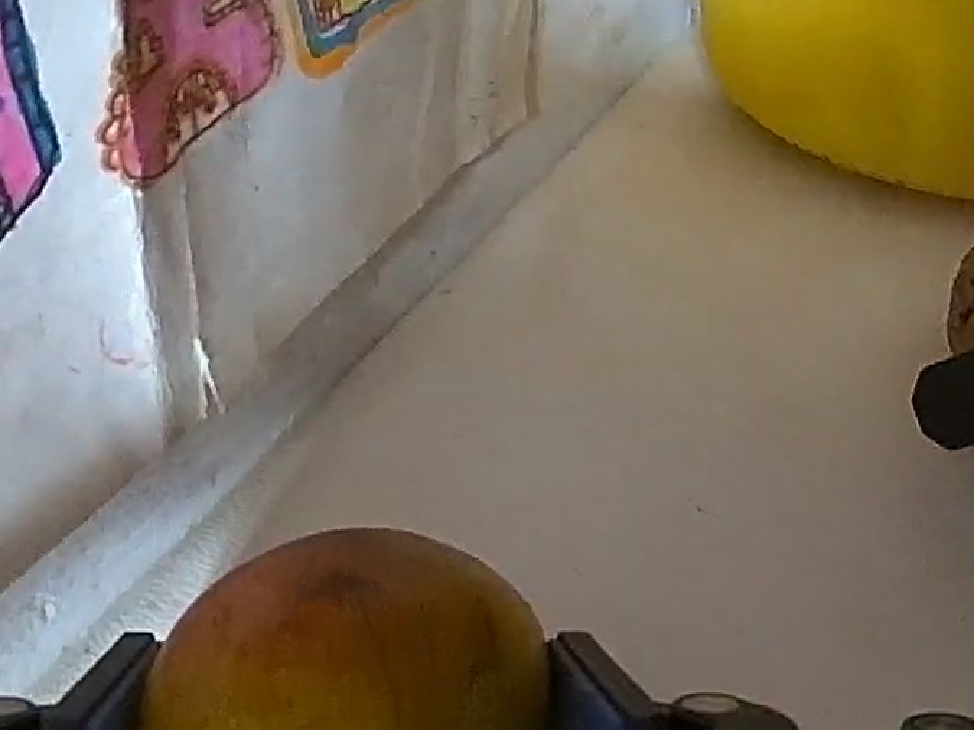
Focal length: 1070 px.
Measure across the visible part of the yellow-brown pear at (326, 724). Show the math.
Real span ≈ 4.9 cm
Edge pixels: (140, 724), (544, 724)
Span in the image = 544 - 140 = 404 px
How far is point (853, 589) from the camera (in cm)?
19.3
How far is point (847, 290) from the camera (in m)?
0.279
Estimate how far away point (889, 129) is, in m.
0.301
